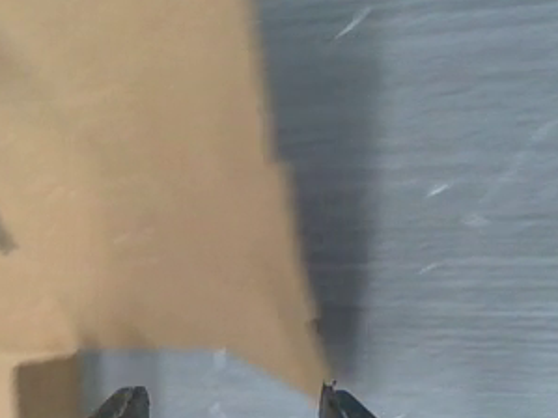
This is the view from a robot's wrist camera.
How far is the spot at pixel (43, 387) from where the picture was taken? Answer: Depth: 29.4 centimeters.
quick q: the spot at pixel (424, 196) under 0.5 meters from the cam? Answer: Yes.
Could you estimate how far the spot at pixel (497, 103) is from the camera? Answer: 27.7 centimeters or so.
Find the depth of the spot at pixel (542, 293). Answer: Looks like 26.5 centimeters.
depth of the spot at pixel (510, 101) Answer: The depth is 27.6 centimeters.
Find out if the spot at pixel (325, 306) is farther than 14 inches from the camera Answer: No.
